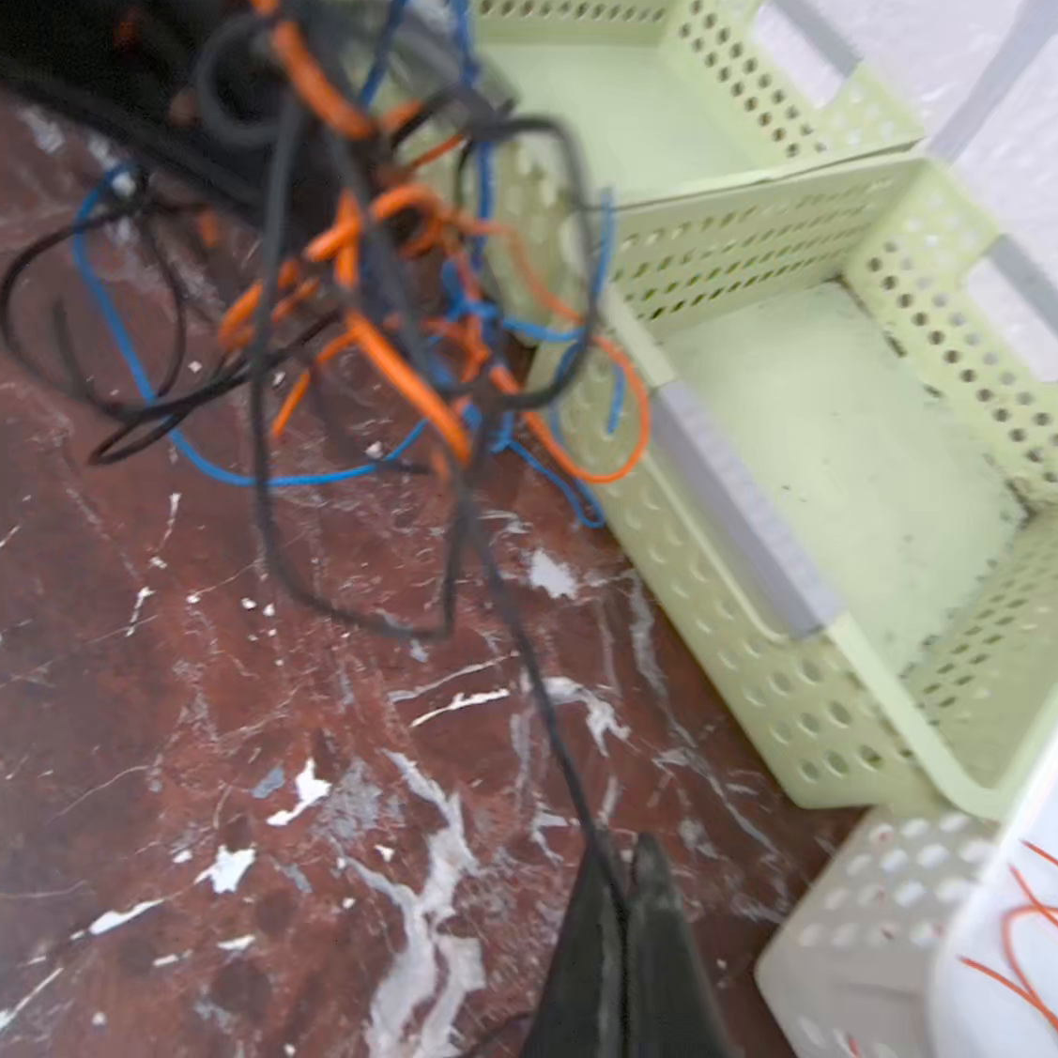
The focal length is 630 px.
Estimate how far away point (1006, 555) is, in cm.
35.2
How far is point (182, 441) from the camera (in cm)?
20.7
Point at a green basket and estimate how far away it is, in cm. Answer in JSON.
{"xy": [885, 515], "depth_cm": 33.2}
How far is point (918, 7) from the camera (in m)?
0.475
